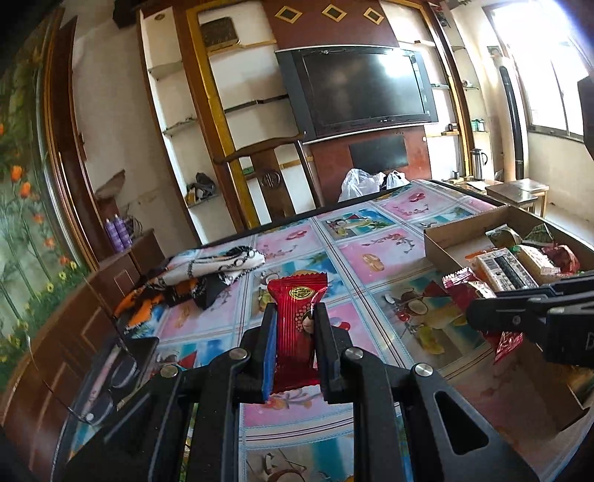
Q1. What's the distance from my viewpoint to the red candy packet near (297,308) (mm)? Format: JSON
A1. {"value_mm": 114}

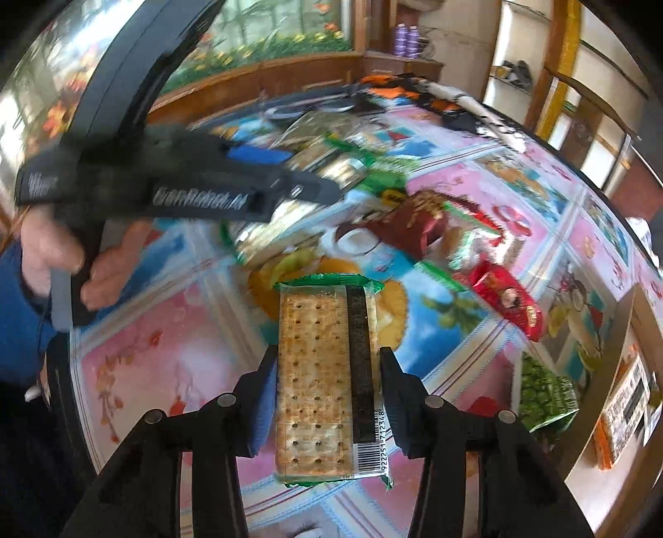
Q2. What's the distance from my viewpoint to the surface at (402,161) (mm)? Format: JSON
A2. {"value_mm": 179}

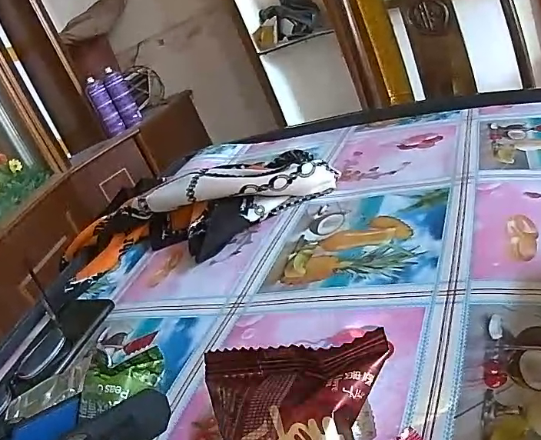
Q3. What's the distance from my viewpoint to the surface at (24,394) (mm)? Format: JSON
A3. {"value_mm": 296}

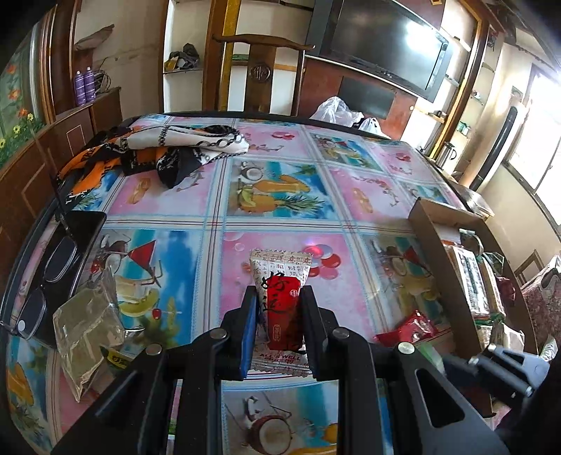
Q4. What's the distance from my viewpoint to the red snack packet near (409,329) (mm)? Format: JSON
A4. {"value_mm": 146}

